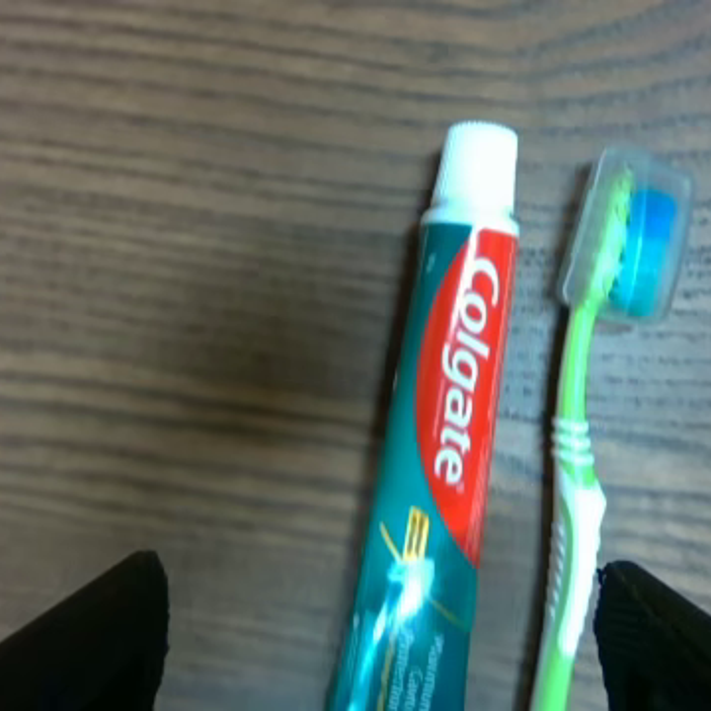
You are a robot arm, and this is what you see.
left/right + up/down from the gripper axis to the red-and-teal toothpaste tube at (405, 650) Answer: right: 0.005 metres, then down: 0.043 metres
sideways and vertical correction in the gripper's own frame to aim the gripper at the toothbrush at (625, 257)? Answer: right: 0.050 metres, then up: 0.032 metres
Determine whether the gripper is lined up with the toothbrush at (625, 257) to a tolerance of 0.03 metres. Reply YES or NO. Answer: NO
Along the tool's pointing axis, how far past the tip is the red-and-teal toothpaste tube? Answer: 0.024 metres
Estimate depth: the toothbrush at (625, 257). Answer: 0.134 metres
